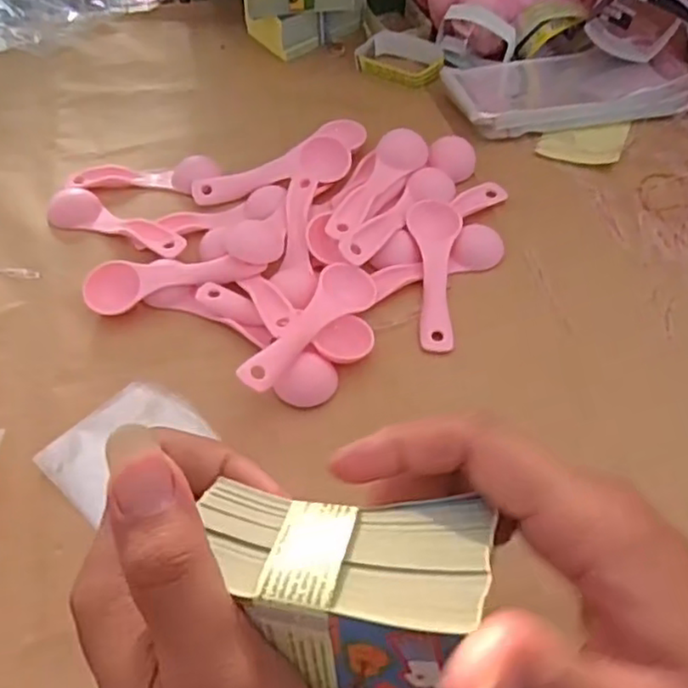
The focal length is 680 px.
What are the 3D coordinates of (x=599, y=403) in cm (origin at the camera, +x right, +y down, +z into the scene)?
(14.4, 3.3, 38.2)

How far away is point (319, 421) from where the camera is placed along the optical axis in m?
0.38

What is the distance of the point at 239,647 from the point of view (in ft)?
0.59

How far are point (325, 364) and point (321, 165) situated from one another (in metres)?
0.16

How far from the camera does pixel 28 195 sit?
0.49 m

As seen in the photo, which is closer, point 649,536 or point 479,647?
point 479,647

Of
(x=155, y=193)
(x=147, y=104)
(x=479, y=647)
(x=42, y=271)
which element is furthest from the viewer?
(x=147, y=104)

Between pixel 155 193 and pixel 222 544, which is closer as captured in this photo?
pixel 222 544

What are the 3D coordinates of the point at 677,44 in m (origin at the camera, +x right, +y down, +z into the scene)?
(0.271, -0.243, 0.551)

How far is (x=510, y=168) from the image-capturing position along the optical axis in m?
0.50

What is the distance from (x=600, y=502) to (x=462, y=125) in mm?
400

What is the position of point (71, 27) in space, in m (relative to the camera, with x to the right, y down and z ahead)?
(-0.249, -0.289, 0.619)

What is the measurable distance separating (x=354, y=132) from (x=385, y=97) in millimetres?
72

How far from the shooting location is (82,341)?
0.42 m

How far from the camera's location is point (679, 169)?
0.50 meters

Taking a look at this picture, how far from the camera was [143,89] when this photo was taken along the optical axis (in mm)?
574

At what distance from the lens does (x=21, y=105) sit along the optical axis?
1.836 feet

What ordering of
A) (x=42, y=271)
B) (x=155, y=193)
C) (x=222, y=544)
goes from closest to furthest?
1. (x=222, y=544)
2. (x=42, y=271)
3. (x=155, y=193)

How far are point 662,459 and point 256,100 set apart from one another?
40.9cm

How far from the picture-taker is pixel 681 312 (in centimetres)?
41.8

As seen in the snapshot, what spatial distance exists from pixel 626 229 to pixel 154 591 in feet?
1.32

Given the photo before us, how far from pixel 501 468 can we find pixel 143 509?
102 mm

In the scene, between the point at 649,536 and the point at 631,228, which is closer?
the point at 649,536
